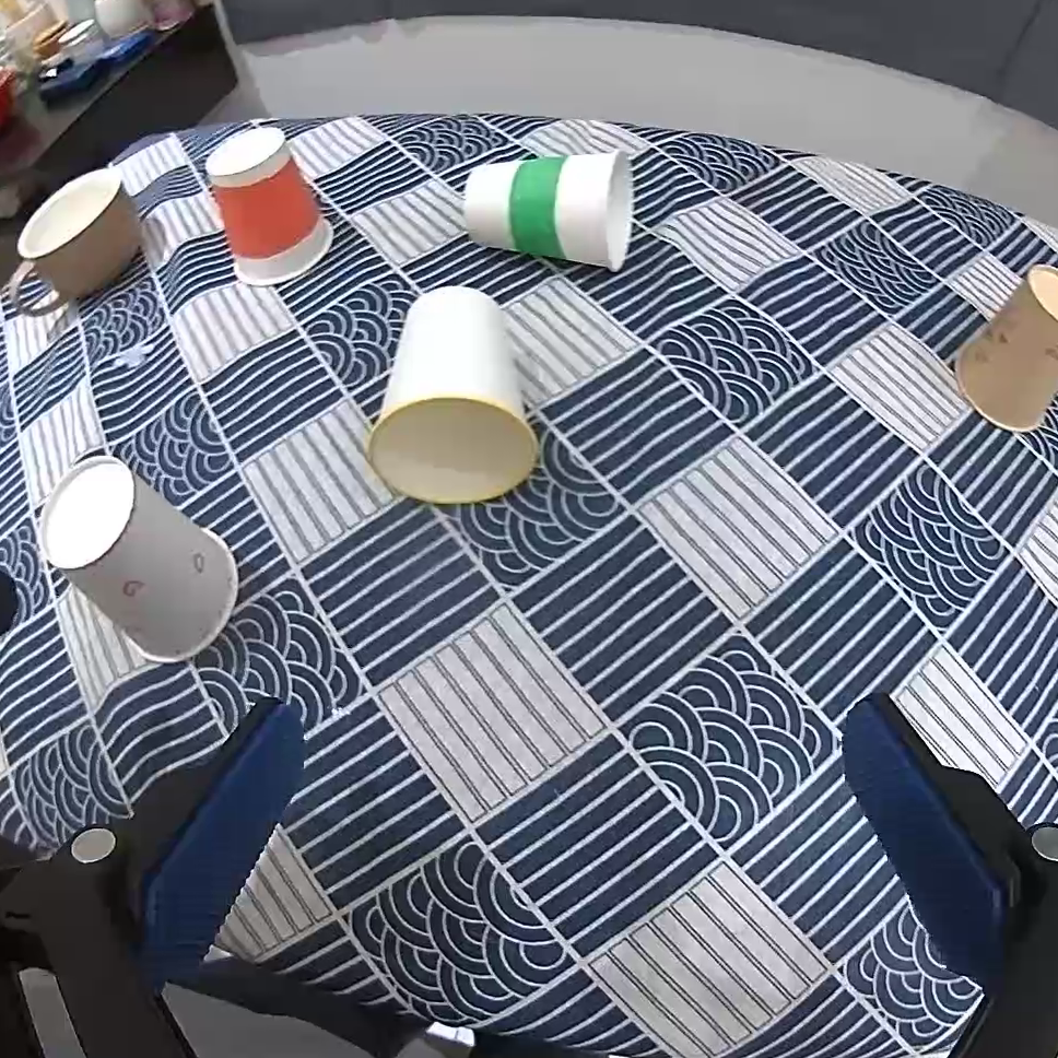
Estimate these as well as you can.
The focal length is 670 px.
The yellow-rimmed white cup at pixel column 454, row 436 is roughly 6.4 centimetres across.
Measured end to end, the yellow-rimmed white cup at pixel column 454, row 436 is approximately 10.4 centimetres.
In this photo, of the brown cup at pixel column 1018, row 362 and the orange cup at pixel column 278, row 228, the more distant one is the orange cup.
